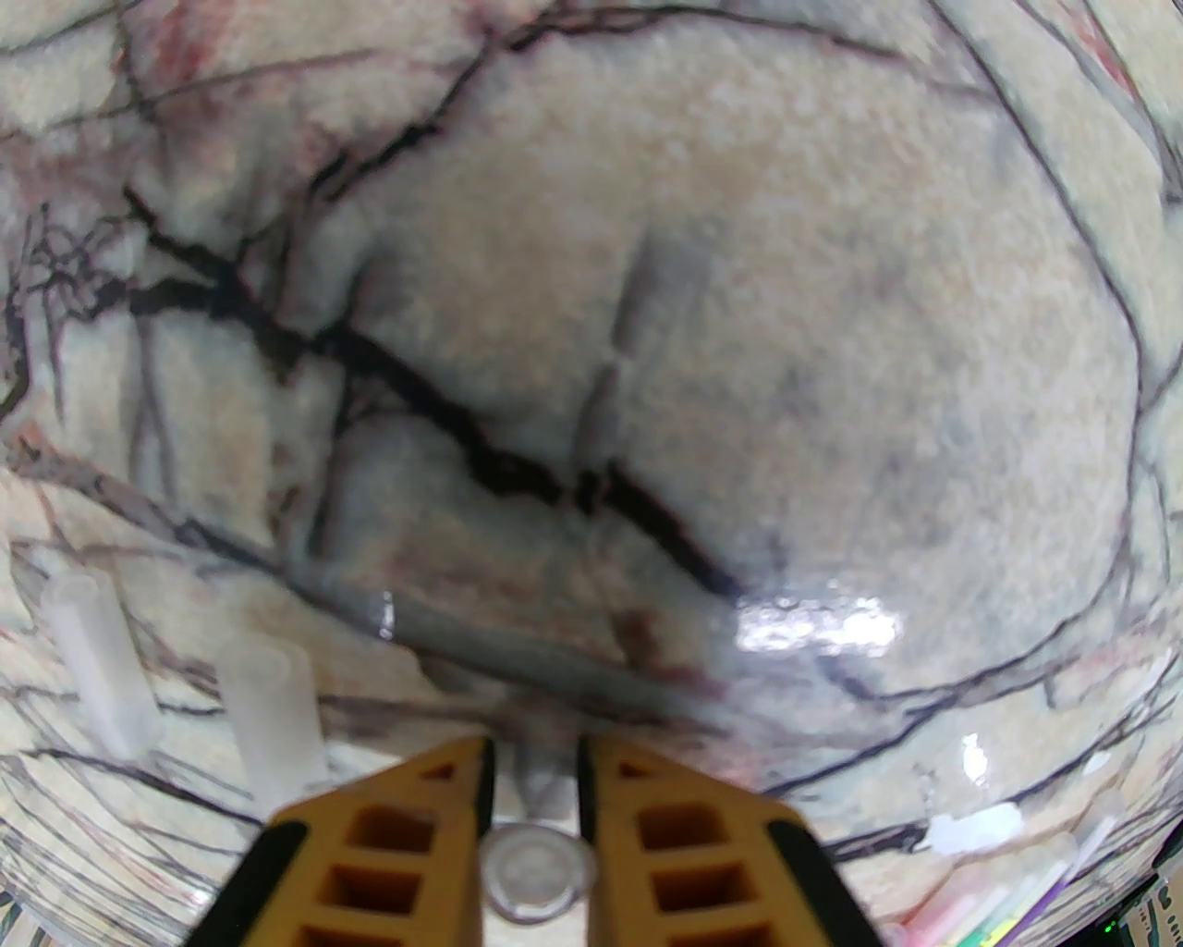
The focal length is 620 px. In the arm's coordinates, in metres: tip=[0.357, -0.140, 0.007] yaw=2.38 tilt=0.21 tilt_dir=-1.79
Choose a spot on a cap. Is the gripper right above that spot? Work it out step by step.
Cap: at (536, 869)
Going straight down, the gripper lands at: (504, 739)
Error right in the picture ≈ 0.008 m
Error up in the picture ≈ 0.006 m (measured in the arm's xy plane; from this camera angle, the point appears below the landing spot)
Picture right, in the arm's axes = (cos(yaw), sin(yaw)) = (cos(2.38), sin(2.38)) = (-0.724, 0.690)
Picture up, in the arm's axes = (-sin(yaw), cos(yaw)) = (-0.690, -0.724)
Move = error right × picture right + error up × picture up = 0.008 × (-0.724, 0.690) + 0.006 × (-0.690, -0.724) = (-0.010, 0.001) m
New position = tip + move = (0.357, -0.140) + (-0.010, 0.001) = (0.347, -0.139) m
Length of the move = √((-0.010)² + 0.001²) = 0.010 m
Lined up (within 0.02 m)? 0.010 < 0.02, so yes
